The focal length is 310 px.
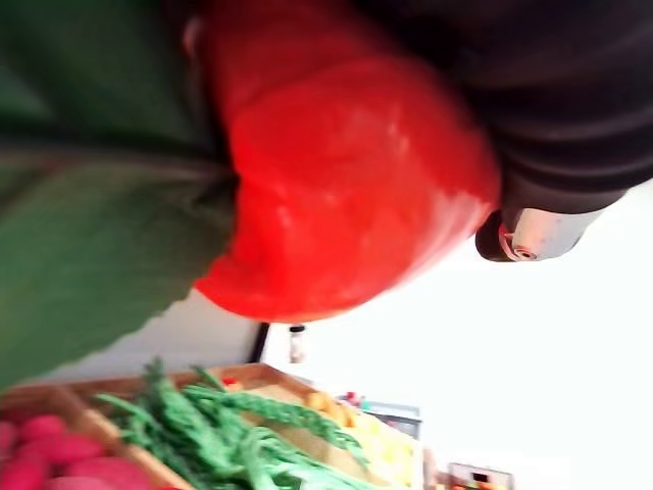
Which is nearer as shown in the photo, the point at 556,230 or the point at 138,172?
the point at 138,172

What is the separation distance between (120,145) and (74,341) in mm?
89

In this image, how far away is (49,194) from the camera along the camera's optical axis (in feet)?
0.29

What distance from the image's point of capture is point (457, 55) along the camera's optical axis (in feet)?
0.31

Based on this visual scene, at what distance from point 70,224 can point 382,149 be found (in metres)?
0.11

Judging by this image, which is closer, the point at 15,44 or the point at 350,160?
the point at 15,44

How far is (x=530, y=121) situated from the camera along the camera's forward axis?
9.9 cm

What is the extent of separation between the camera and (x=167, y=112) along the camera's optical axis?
0.08 meters

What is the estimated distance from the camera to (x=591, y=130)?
89 millimetres

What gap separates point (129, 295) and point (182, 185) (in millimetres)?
63

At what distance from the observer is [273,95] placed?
4.70 inches

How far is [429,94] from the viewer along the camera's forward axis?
10.1 centimetres

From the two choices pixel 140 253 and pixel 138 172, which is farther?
pixel 140 253

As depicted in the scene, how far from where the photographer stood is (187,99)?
0.09 metres

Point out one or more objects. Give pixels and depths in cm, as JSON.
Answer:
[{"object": "glossy red pepper", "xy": [337, 194], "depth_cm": 12.5}]

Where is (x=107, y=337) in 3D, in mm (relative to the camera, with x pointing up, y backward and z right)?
(-35, -133, -97)

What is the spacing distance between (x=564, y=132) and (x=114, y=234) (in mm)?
151

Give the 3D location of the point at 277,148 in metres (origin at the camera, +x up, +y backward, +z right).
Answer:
(0.042, -0.122, -0.023)
